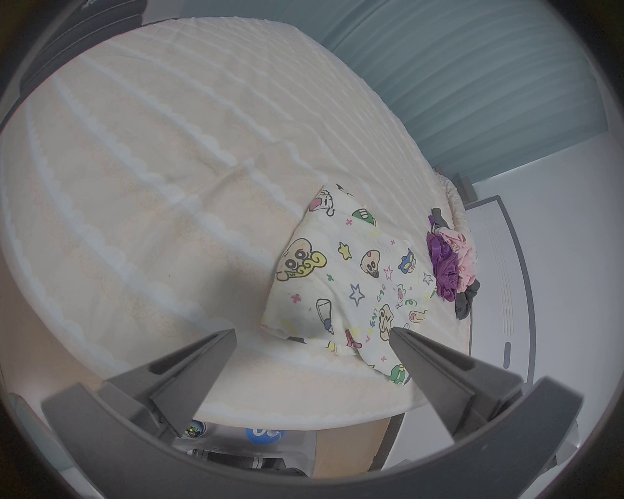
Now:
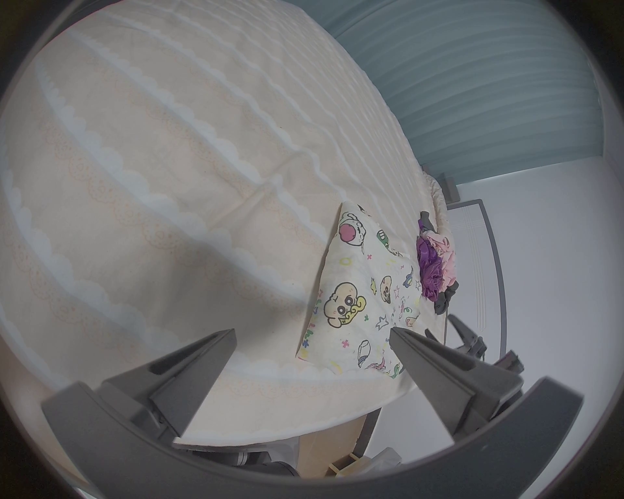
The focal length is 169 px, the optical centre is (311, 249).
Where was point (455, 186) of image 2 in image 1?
[471, 185]
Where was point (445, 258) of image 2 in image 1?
[461, 254]
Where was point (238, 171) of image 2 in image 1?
[217, 157]
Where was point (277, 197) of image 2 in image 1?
[250, 176]
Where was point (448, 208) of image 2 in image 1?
[466, 208]
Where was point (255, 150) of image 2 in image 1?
[234, 142]
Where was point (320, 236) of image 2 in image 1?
[295, 212]
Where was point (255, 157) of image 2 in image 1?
[233, 147]
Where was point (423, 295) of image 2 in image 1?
[438, 294]
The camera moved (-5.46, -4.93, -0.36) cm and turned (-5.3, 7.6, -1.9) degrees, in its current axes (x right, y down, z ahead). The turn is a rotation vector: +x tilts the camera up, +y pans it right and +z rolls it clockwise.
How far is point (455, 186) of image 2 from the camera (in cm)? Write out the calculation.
Match in image 1: (471, 185)
Lens distortion: too large to triangulate
Depth ≈ 133.6 cm
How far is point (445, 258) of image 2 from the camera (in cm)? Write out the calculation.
Match in image 1: (461, 254)
Lens distortion: too large to triangulate
Depth ≈ 55.9 cm
